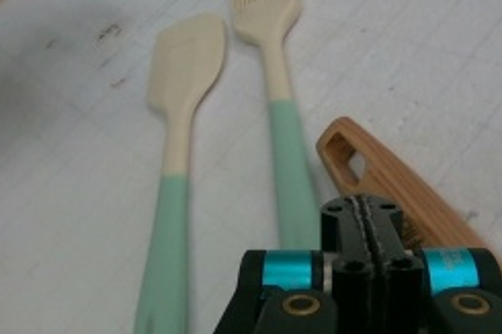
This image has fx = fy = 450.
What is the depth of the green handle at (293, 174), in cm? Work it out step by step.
Actual size ≈ 1.1 cm
Opposite edges: (276, 176), (309, 173)
Apparent size = √((309 − 276)² + (176 − 173)²) = 33 px
Depth = focal length × actual size / apparent size = 450 × 1.1 / 33 = 15.0 cm
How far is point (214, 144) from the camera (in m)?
0.175
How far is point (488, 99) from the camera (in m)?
0.138
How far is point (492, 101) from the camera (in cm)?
13.7
